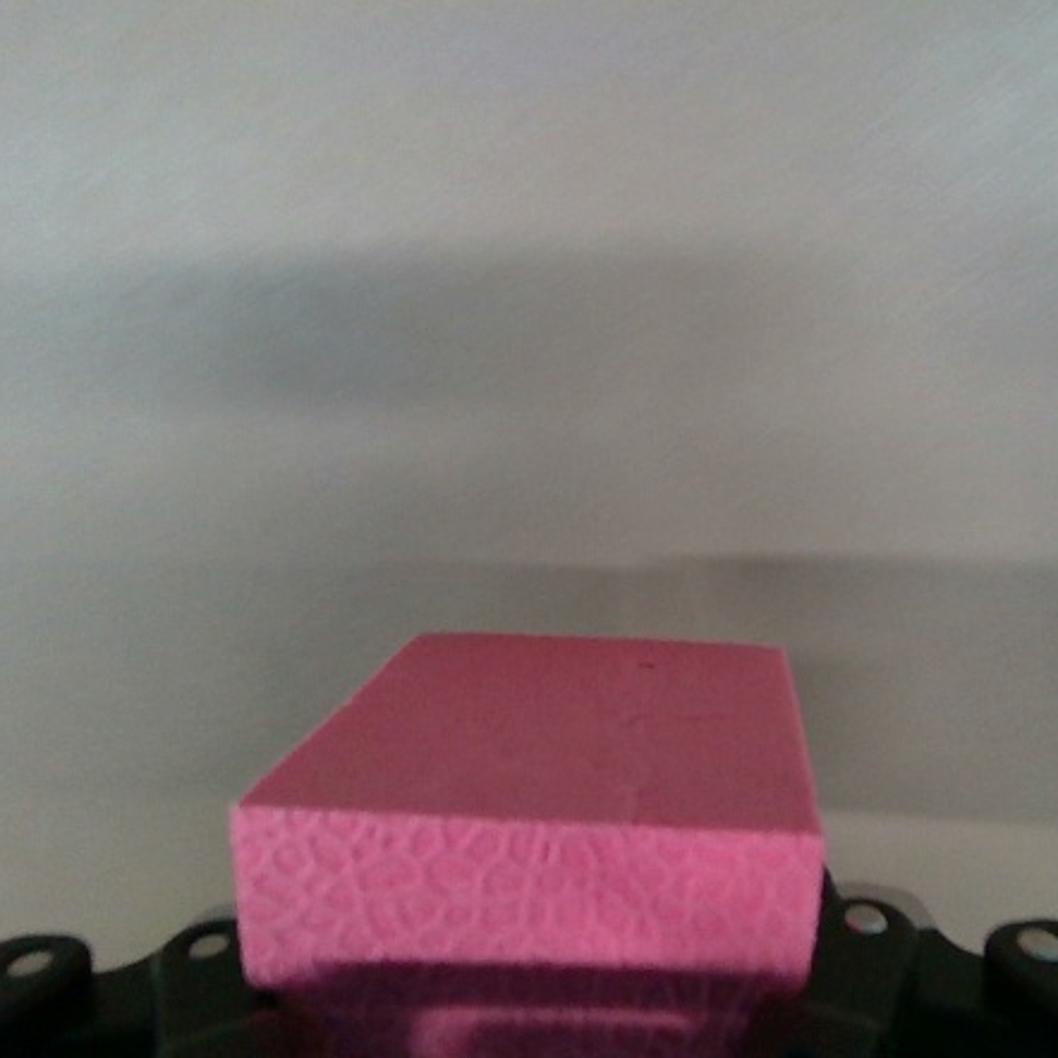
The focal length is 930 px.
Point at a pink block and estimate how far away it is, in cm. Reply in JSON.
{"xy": [539, 843], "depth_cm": 8.8}
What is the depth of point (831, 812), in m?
0.211
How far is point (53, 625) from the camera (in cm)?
22.7
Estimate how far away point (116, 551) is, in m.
0.219
